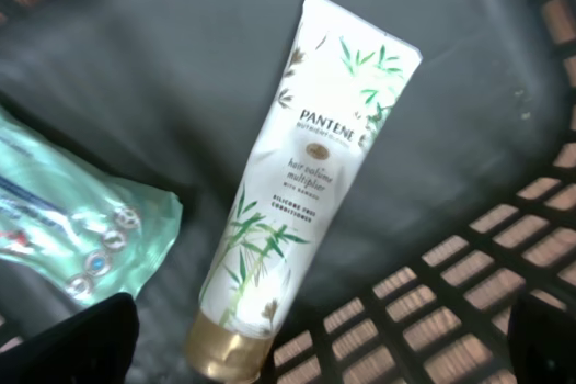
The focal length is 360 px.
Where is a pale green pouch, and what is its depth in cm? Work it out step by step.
Location: (60, 218)
Endpoints: (17, 261), (74, 156)
Apparent size = √((74 - 17)² + (261 - 156)²) = 119 px
Real size ≈ 6.2 cm
Depth = focal length × real size / apparent size = 360 × 6.2 / 119 = 18.8 cm
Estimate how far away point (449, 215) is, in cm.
23.1
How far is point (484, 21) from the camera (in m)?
0.219
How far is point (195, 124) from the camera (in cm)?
21.0
